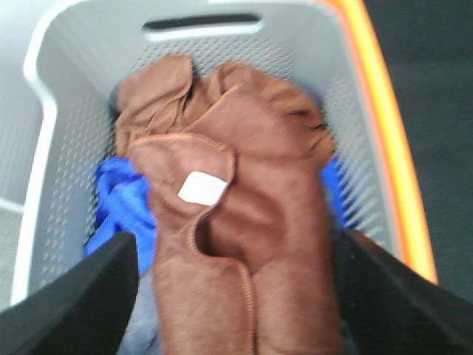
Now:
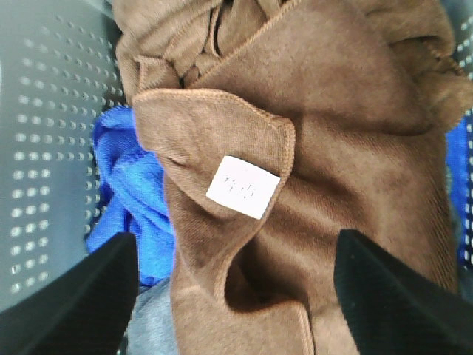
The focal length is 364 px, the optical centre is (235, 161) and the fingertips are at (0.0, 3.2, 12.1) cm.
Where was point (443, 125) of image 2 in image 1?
[319, 160]
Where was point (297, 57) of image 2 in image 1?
[232, 123]
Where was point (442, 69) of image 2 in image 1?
[313, 131]
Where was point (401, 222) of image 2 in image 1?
[298, 208]
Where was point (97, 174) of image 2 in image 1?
[95, 202]
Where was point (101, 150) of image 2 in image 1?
[102, 181]
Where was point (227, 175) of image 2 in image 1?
[192, 181]
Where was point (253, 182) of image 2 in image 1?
[209, 185]
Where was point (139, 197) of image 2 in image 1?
[130, 208]
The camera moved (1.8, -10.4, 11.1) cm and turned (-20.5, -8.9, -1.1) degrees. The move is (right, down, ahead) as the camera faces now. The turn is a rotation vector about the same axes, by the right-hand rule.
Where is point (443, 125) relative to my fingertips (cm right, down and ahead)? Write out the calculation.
Match in image 1: (319, 160)
Lens distortion: small
Without the rotation = (319, 160) rotated by (20.5, 8.9, 1.1) degrees = (392, 22)
Shift in y = 22 - 125 = -103 px
Pixels from centre = 22 - 161 = -139 px
Depth = (focal length * move down - pixels from centre * move ahead) / shift = (364 * (-10.4) - (-139) * 11.1) / (-103) = (-3785.6 - (-1542.9)) / (-103) = -2242.7 / (-103) = 21.8 cm
Right of the camera ~ 12.3 cm
Down from the camera ~ -2.1 cm
From the fingertips = (right, down, depth) - fingertips = (12.3, -2.1, 21.8) - (0.0, 3.2, 12.1) = (12.3, -5.3, 9.7) cm
Between the fingers? no
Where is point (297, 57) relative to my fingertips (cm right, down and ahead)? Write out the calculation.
Match in image 1: (232, 123)
Lens distortion: small
Without the rotation = (232, 123) rotated by (20.5, 8.9, 1.1) degrees = (295, -21)
Shift in y = -21 - 57 = -78 px
Pixels from centre = -21 - 161 = -182 px
Depth = (focal length * move down - pixels from centre * move ahead) / shift = (364 * (-10.4) - (-182) * 11.1) / (-78) = (-3785.6 - (-2020.2)) / (-78) = -1765.4 / (-78) = 22.6 cm
Right of the camera = (x - centre x) * depth / focal length = (297 - 235) * 22.6 / 364 = 3.8 cm
Down from the camera = (y - centre y) * depth / focal length = (57 - 161) * 22.6 / 364 = -6.5 cm
From the fingertips = (right, down, depth) - fingertips = (3.8, -6.5, 22.6) - (0.0, 3.2, 12.1) = (3.8, -9.7, 10.5) cm
Between the fingers? no
